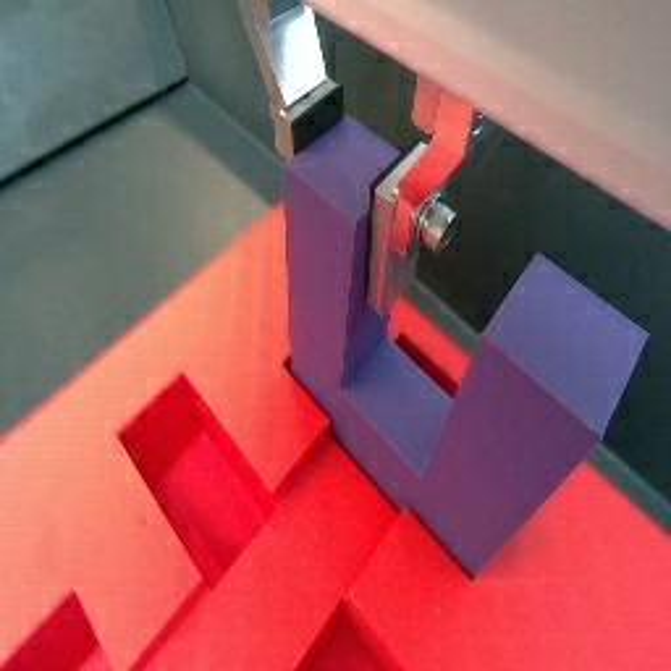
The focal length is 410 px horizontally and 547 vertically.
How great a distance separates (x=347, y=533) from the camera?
166 mm

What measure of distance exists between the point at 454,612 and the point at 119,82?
0.40 meters

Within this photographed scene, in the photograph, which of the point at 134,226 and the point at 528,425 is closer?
the point at 528,425

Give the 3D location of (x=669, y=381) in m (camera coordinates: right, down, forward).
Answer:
(0.172, 0.018, 0.204)

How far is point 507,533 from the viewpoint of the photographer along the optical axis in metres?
0.13

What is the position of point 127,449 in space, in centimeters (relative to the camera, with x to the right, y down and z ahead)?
(-9.0, 3.8, 18.1)

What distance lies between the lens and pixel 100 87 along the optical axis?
0.36 meters

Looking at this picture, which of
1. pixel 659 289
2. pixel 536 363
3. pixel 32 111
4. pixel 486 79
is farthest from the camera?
pixel 32 111

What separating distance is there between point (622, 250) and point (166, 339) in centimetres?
22.7

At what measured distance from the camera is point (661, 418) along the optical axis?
0.690 feet

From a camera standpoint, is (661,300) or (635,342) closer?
(635,342)

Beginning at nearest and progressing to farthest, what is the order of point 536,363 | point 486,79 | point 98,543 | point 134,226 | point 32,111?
1. point 486,79
2. point 536,363
3. point 98,543
4. point 134,226
5. point 32,111

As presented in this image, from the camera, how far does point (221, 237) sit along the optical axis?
0.30 metres

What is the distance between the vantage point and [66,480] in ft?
0.54

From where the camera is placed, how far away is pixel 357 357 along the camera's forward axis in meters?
0.17

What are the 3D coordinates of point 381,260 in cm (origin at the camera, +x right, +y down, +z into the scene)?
(1.7, -1.7, 12.8)

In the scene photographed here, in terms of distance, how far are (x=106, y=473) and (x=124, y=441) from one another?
0.01 meters

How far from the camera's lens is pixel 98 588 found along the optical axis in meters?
0.15

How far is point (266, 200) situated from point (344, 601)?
233 mm

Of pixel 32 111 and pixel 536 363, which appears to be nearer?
pixel 536 363

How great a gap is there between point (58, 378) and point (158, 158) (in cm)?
16.5

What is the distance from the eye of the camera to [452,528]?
14.8 cm

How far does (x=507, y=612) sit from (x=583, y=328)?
0.285ft
